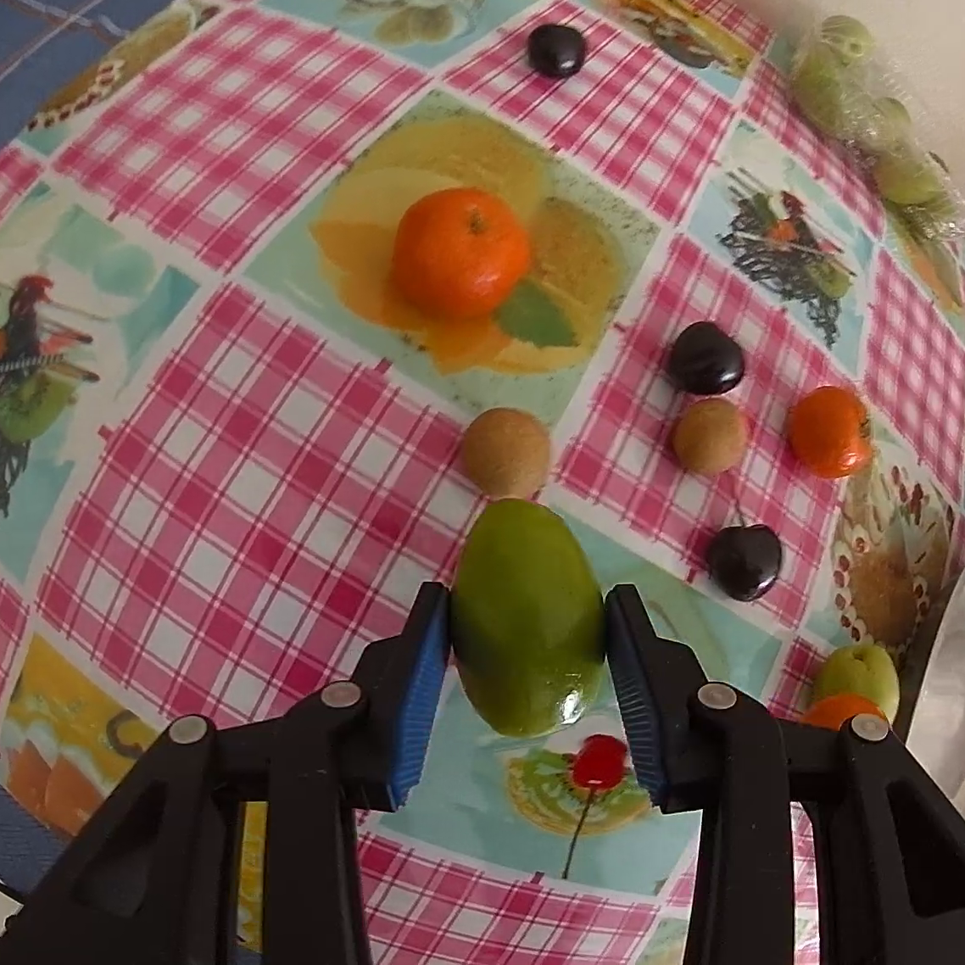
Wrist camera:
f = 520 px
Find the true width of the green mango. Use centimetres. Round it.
3 centimeters.
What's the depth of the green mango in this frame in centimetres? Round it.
11 centimeters.
